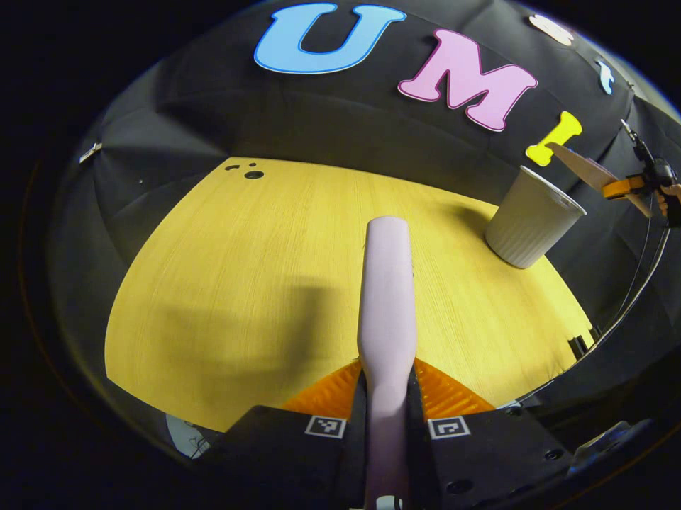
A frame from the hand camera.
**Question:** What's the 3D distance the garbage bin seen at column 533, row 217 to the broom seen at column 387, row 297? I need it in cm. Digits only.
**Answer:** 48.2

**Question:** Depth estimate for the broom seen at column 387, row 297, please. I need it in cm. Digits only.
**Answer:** 12.2

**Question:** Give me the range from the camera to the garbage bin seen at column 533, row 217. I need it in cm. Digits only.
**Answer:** 36.5

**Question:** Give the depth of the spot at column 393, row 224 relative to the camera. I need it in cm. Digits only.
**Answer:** 15.5

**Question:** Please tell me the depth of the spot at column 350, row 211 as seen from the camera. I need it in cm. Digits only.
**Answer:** 48.2

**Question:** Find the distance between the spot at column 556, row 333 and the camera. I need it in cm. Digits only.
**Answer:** 30.0

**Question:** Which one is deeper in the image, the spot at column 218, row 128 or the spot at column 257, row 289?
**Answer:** spot at column 218, row 128

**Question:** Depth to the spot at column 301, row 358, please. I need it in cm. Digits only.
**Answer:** 23.8

